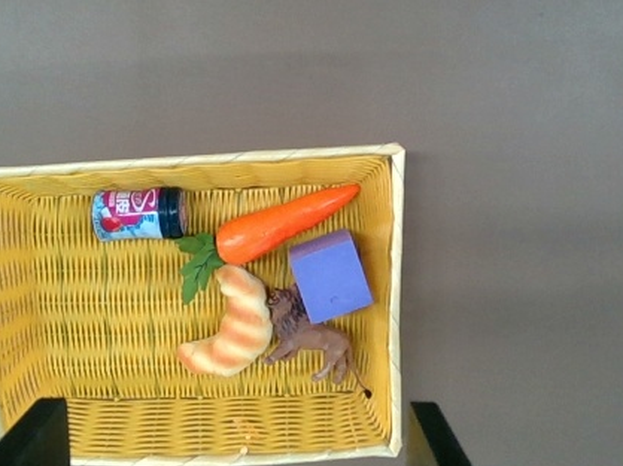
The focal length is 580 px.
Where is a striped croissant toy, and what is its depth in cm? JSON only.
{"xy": [243, 335], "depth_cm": 54.7}
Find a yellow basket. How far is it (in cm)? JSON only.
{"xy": [85, 320], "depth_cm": 58.5}
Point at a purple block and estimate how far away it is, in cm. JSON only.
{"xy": [327, 265], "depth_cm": 50.6}
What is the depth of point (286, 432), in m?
0.553
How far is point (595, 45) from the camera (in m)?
0.532
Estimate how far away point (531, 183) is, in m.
0.554
